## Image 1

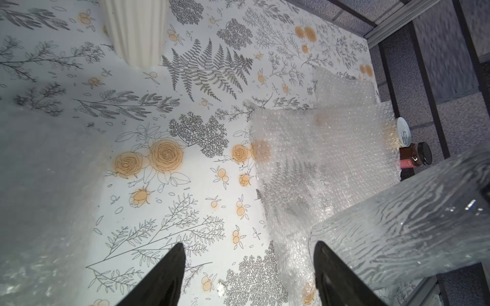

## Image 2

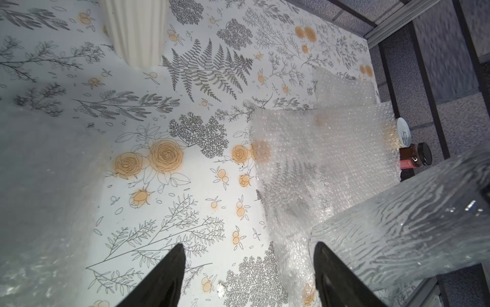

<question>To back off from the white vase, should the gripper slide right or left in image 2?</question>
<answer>right</answer>
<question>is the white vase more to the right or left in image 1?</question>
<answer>left</answer>
